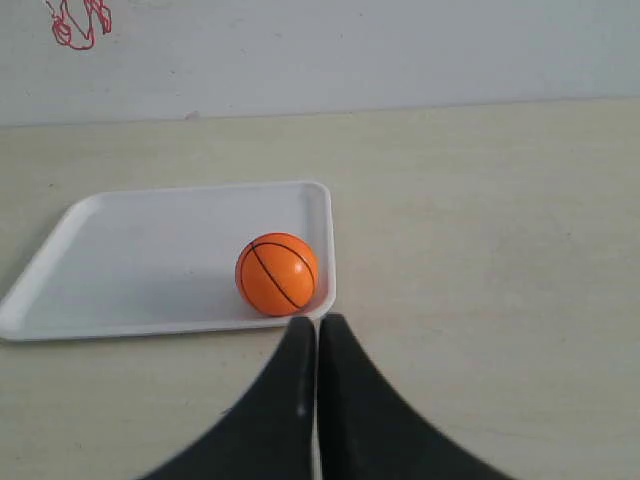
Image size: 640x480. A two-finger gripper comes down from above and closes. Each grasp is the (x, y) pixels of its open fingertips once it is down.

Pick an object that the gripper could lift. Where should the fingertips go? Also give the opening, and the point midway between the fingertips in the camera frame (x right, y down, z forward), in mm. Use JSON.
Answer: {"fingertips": [[223, 289], [332, 272]], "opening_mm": 79, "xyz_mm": [-29, 45, 356]}

